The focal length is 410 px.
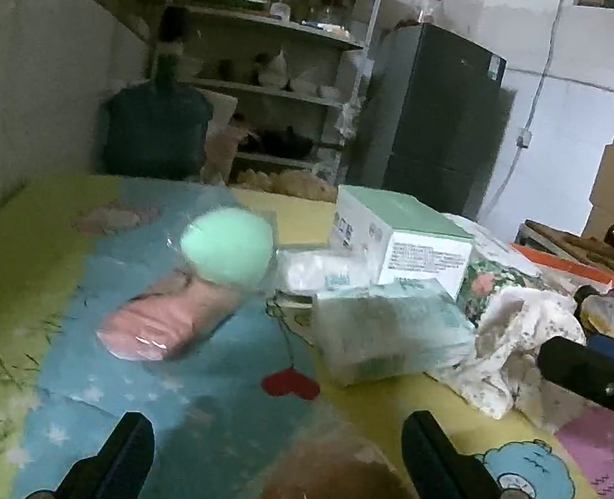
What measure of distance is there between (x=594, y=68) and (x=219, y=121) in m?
1.835

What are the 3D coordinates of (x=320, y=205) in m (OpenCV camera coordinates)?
(0.017, -0.054, 0.495)

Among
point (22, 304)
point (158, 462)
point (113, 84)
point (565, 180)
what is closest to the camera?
point (158, 462)

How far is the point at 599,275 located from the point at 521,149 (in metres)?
1.878

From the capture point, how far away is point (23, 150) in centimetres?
38.7

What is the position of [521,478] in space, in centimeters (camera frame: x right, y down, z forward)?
(10.4, 10.3, 15.1)

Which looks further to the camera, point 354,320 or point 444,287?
point 444,287

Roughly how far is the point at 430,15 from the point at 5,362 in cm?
254.7

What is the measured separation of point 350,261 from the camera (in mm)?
226

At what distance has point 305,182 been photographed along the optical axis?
4.503 ft

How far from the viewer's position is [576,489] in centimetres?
14.6

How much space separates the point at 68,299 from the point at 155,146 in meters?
0.798

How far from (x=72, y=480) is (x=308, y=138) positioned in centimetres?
223.4

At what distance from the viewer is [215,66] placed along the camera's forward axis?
77.31 inches

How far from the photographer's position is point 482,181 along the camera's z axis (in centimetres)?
230.1

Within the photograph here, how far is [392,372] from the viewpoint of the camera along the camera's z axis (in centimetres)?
19.2

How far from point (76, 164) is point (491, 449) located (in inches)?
30.02

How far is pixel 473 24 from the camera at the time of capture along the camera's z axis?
2.366 metres

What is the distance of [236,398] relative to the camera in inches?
6.51

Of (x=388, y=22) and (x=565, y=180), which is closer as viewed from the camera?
(x=565, y=180)

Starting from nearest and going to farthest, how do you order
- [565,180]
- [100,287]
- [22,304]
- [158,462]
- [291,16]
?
[158,462]
[22,304]
[100,287]
[565,180]
[291,16]

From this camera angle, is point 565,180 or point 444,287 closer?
point 444,287

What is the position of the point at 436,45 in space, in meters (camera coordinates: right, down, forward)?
(0.647, -1.036, 1.792)
